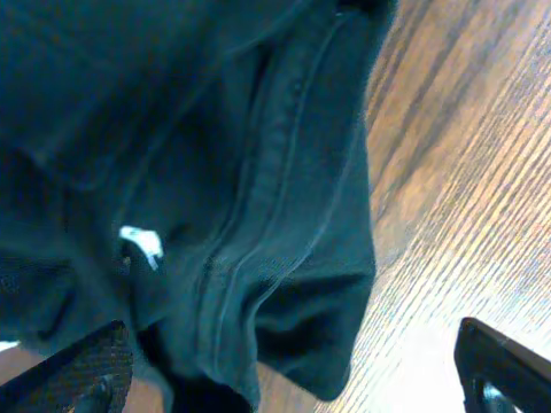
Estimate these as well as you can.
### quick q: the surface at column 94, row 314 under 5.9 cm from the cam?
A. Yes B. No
B.

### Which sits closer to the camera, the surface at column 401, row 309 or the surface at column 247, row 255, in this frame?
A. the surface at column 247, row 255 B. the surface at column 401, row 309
A.

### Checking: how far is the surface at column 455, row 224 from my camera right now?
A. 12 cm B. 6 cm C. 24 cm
A.

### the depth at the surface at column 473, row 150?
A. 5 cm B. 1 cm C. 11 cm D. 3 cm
C.

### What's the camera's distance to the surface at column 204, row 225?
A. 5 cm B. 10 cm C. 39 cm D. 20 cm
B.

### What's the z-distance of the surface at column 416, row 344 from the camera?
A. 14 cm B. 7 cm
A.

